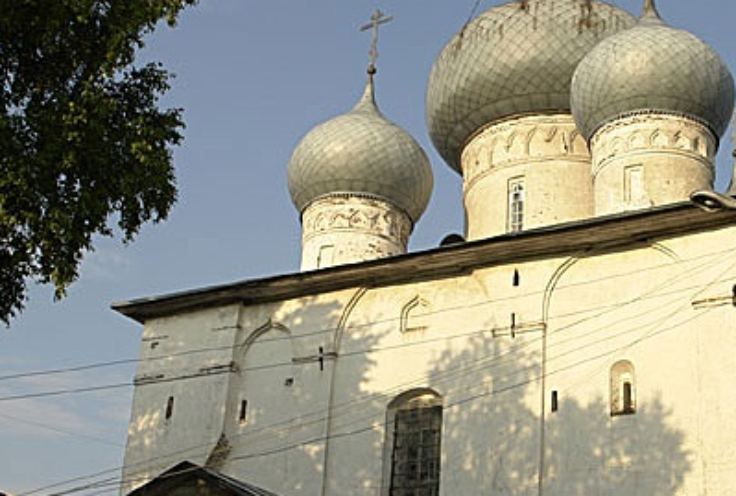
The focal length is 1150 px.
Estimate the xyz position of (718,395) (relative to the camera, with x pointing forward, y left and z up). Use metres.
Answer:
(14.86, -4.62, -1.94)

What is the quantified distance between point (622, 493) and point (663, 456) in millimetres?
738

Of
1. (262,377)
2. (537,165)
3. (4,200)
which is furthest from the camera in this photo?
(537,165)

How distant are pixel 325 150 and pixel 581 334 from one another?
9.92 m

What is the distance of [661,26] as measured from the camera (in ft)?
71.3

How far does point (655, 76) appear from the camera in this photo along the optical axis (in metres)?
20.7

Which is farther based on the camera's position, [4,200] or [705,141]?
[705,141]

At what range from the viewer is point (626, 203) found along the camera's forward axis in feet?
65.8

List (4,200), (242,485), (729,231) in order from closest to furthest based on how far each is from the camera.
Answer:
1. (4,200)
2. (242,485)
3. (729,231)

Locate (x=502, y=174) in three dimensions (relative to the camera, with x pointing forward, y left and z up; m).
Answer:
(23.00, -2.71, 1.48)

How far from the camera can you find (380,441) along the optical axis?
57.6 feet

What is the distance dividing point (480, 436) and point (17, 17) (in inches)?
342

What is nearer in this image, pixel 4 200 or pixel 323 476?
pixel 4 200

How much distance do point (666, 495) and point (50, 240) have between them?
842 cm

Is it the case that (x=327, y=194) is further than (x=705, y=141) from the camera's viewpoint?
Yes

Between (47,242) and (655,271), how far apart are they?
8.59 m

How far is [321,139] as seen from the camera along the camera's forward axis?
992 inches

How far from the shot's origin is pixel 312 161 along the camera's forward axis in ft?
81.8

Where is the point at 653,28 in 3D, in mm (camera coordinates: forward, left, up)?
(21580, -5412, 4150)

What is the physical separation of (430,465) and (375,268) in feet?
11.1

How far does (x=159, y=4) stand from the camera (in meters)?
12.1

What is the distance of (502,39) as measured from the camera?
23.9 metres

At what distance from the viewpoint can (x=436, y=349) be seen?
58.0 ft
